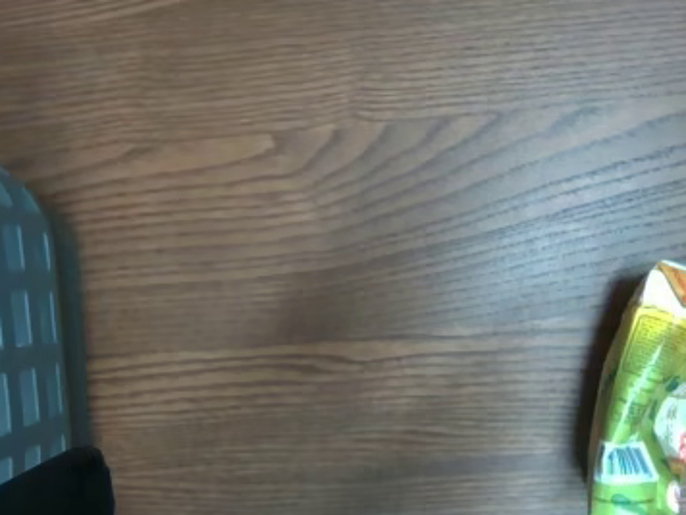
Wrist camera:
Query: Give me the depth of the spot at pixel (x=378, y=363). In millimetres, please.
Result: Close to 356 millimetres.
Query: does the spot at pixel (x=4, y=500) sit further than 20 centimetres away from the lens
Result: No.
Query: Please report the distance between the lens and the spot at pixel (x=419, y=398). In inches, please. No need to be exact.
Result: About 14 inches.
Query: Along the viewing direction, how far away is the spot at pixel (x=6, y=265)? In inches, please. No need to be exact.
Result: 12 inches or so.
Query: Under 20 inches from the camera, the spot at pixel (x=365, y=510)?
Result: Yes.
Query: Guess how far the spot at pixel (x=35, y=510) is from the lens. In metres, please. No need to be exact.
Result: Close to 0.08 metres.
